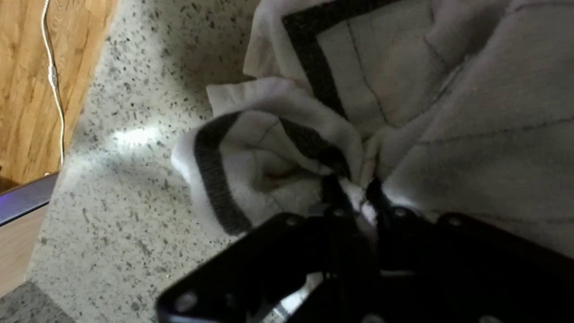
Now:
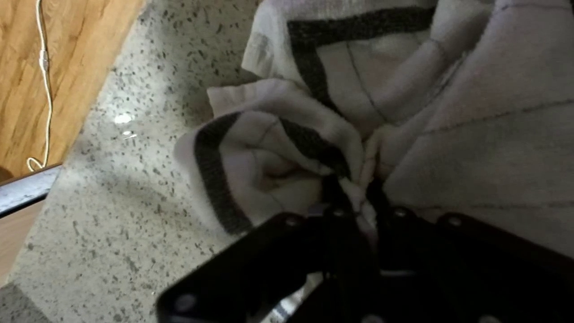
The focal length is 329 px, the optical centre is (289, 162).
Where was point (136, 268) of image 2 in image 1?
[148, 251]
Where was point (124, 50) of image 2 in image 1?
[117, 16]
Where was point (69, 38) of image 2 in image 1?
[75, 51]
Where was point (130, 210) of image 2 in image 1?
[137, 189]
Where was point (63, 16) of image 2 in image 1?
[67, 30]
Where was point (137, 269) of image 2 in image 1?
[150, 252]
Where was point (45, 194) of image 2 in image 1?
hidden
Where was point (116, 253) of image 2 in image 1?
[128, 237]
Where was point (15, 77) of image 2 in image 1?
[27, 95]
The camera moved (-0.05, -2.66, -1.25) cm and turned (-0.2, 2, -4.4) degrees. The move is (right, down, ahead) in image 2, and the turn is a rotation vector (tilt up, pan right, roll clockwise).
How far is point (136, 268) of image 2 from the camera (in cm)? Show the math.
Match in image 1: (148, 251)
Lens distortion: small
Without the rotation = (148, 251) rotated by (0.2, -2, 4.4) degrees = (128, 240)
Disparity in y = 240 - 268 = -28 px
Pixels from centre = 240 - 162 = 78 px
Depth = (focal length * move down - pixels from centre * move ahead) / disparity = (329 * (-2.66) - 78 * (-1.25)) / (-28) = (-875.14 - (-97.5)) / (-28) = -777.64 / (-28) = 27.8 cm
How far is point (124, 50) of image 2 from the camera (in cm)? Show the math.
Match in image 1: (117, 16)
Lens distortion: small
Without the rotation = (117, 16) rotated by (0.2, -2, 4.4) degrees = (114, -2)
Disparity in y = -2 - 50 = -52 px
Pixels from centre = -2 - 162 = -164 px
Depth = (focal length * move down - pixels from centre * move ahead) / disparity = (329 * (-2.66) - (-164) * (-1.25)) / (-52) = (-875.14 - 205) / (-52) = -1080.14 / (-52) = 20.8 cm
